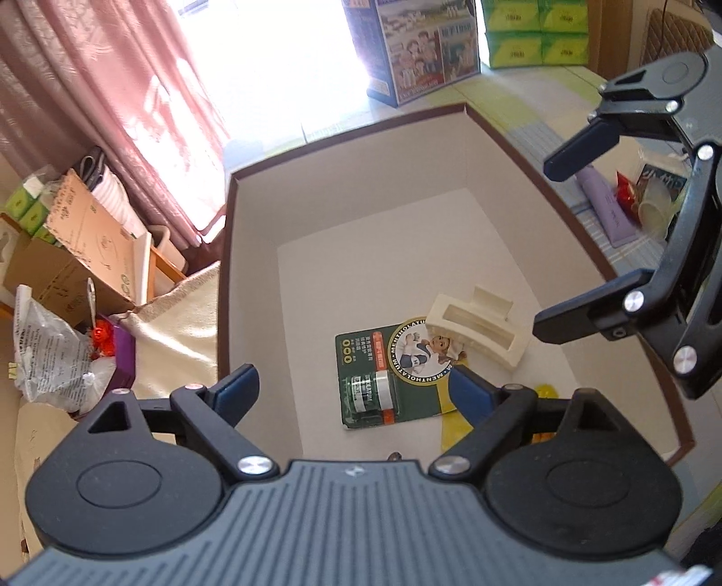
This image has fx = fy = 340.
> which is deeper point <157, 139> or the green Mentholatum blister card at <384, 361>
point <157, 139>
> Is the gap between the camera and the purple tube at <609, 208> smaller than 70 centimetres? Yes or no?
Yes
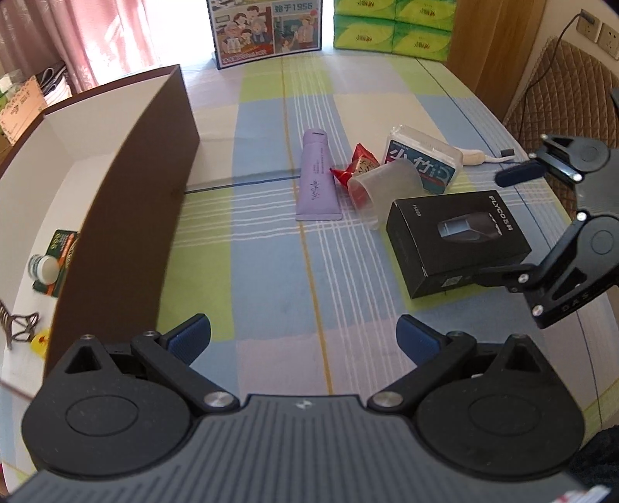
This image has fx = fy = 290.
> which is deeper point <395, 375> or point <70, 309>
point <395, 375>
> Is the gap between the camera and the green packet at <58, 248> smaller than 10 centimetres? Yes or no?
No
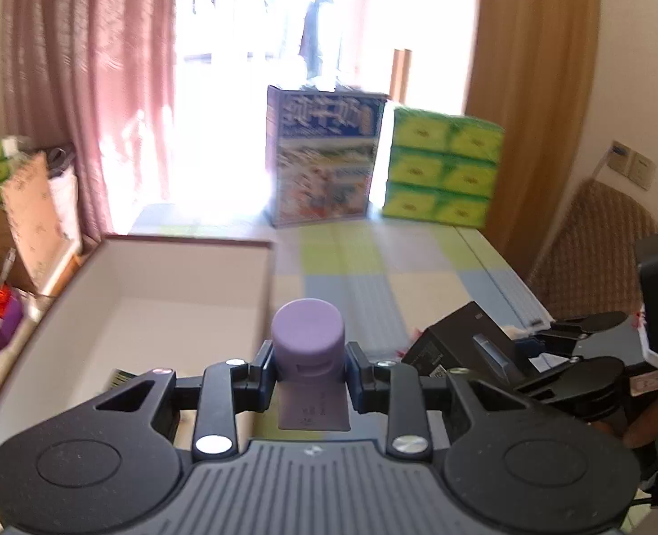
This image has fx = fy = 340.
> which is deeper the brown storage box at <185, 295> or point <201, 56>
point <201, 56>
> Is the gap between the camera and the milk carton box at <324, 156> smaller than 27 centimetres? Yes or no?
No
